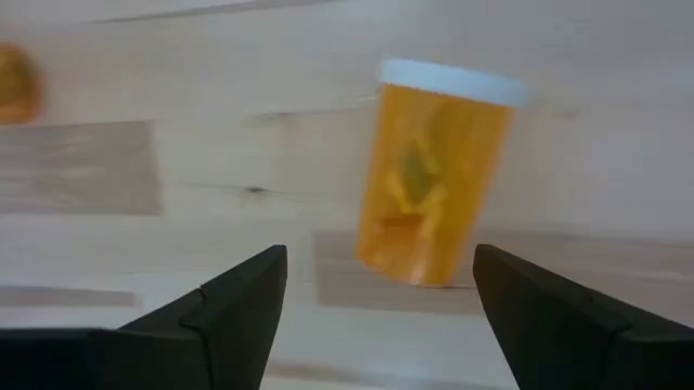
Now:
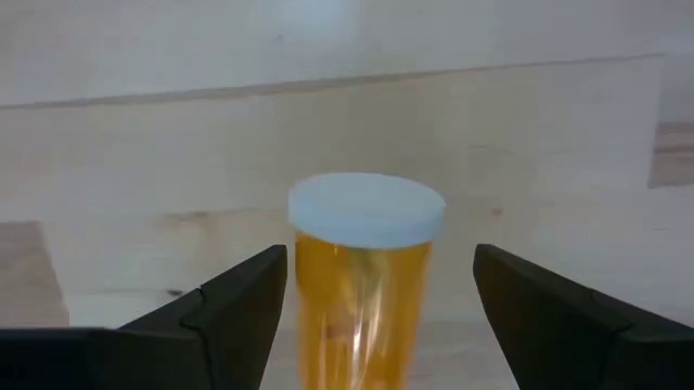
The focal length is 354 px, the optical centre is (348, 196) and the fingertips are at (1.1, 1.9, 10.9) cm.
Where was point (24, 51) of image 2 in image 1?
out of view
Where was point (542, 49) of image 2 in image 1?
out of view
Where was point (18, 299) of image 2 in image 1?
[129, 191]
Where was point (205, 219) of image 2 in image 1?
[288, 119]
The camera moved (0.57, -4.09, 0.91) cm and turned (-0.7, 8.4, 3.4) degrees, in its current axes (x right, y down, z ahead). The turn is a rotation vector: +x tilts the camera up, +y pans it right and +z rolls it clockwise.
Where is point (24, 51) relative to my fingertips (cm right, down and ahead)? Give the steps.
In image 1: out of view, so can't triangulate
Estimated depth: about 12.1 cm
Right of the camera = (x - centre x) * depth / focal length = (24 - 348) * 12.1 / 354 = -11.1 cm
Down from the camera = (y - centre y) * depth / focal length = (51 - 196) * 12.1 / 354 = -5.0 cm
Offset = (right, down, depth) - fingertips = (-11.1, -5.0, 12.1) - (1.1, 1.9, 10.9) = (-12.2, -6.9, 1.2) cm
Would the fingertips close on that exact spot? no
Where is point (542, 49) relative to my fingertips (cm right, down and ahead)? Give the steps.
In image 1: out of view, so can't triangulate
Estimated depth: about 11.3 cm
Right of the camera: about 6.3 cm
Down from the camera: about -4.8 cm
Offset = (right, down, depth) - fingertips = (6.3, -4.8, 11.3) - (1.1, 1.9, 10.9) = (5.2, -6.7, 0.4) cm
Would the fingertips close on that exact spot? no
